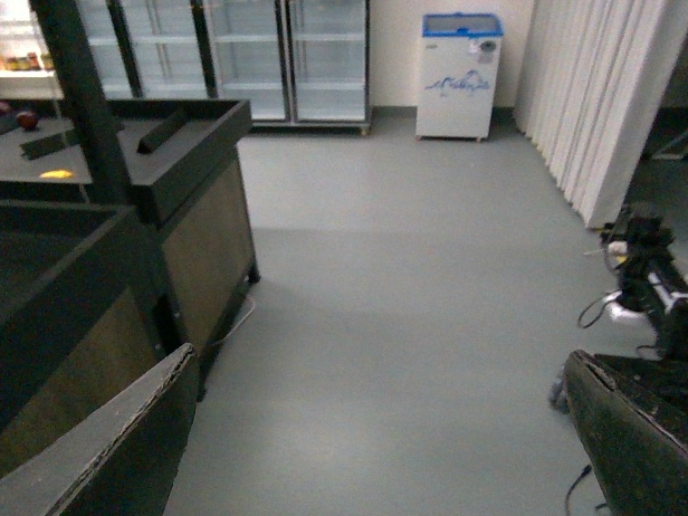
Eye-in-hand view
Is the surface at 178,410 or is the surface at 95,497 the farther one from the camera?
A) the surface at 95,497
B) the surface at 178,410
B) the surface at 178,410
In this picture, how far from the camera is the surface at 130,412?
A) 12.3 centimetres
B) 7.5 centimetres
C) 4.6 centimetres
B) 7.5 centimetres
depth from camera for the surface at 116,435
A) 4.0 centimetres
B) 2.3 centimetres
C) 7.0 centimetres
C) 7.0 centimetres
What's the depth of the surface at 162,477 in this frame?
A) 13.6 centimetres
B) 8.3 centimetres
B) 8.3 centimetres
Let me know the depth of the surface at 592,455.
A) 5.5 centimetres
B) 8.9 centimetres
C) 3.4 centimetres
B) 8.9 centimetres
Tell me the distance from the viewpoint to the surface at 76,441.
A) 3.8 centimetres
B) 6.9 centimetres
B) 6.9 centimetres
